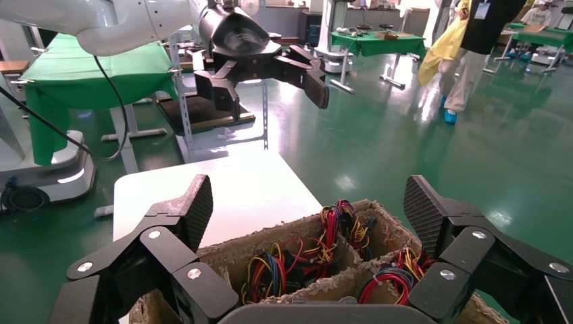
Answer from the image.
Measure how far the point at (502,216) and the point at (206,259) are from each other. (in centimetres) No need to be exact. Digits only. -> 188
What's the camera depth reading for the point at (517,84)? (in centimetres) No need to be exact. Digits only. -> 370
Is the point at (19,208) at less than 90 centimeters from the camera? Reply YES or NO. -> NO
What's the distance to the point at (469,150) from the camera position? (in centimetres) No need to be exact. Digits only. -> 231
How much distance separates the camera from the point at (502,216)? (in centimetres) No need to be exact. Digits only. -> 170
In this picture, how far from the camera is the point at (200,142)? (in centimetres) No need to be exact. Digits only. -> 189
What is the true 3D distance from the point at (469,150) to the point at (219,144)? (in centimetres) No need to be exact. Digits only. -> 192
